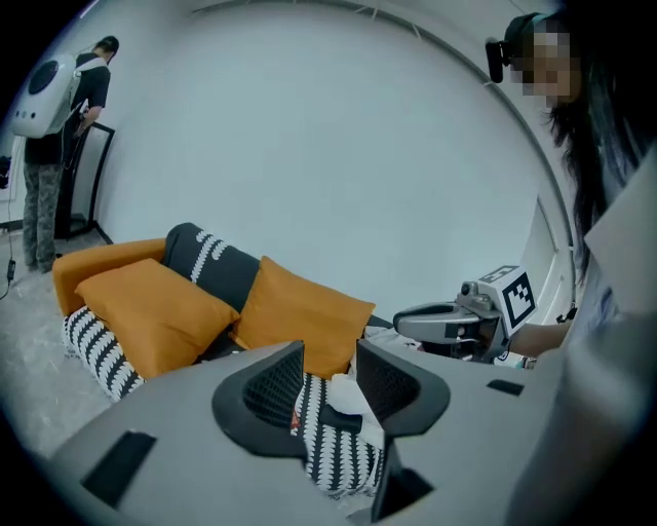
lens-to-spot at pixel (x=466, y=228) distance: 712 mm
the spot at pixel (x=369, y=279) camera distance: 760 mm
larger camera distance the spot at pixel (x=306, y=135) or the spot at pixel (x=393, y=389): The spot at pixel (x=306, y=135)
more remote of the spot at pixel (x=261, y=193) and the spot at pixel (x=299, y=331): The spot at pixel (x=261, y=193)
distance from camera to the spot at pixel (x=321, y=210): 678 mm
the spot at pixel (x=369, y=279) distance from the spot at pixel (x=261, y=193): 669 mm
